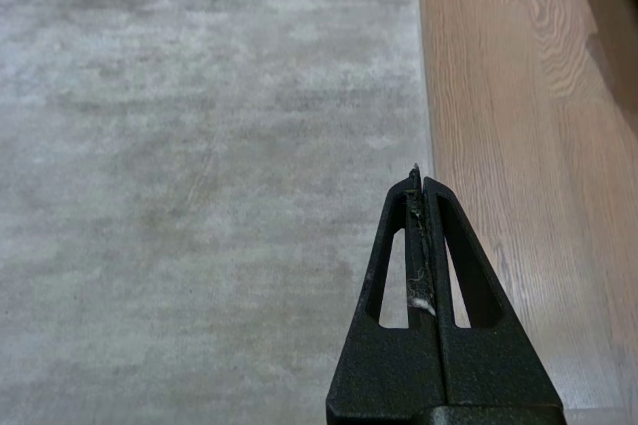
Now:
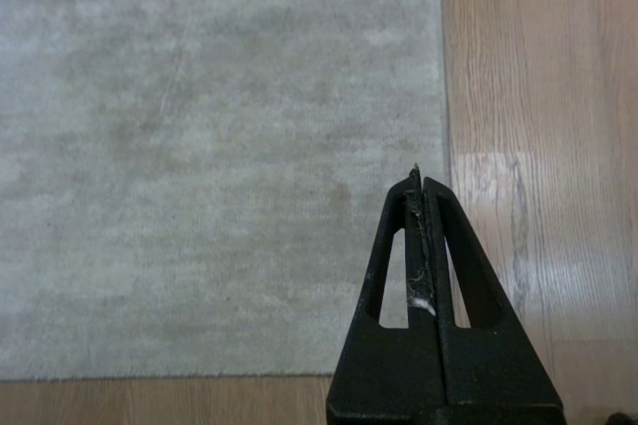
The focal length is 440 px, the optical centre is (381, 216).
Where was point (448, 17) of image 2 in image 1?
[435, 127]
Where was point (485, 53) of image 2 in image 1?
[467, 155]
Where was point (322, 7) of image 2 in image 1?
[331, 119]
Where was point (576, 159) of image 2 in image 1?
[552, 241]
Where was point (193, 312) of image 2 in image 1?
[200, 381]
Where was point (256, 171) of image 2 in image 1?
[268, 251]
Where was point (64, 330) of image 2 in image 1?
[72, 400]
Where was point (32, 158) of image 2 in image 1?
[69, 239]
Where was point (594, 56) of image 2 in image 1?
[559, 157]
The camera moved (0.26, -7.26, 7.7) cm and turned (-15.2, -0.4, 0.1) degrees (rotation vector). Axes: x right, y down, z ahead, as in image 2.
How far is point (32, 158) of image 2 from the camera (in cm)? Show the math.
In image 1: (69, 239)
Lens distortion: small
Corrected for the turn = (69, 239) rotated by (15.2, 0.4, -0.1) degrees = (67, 122)
Parallax in y = 122 - 158 = -36 px
Pixels from centre = 122 - 216 = -94 px
Depth = (focal length * move down - pixels from centre * move ahead) / parallax = (440 * (-7.26) - (-94) * 7.7) / (-36) = (-3194.4 - (-723.8)) / (-36) = -2470.6 / (-36) = 68.6 cm
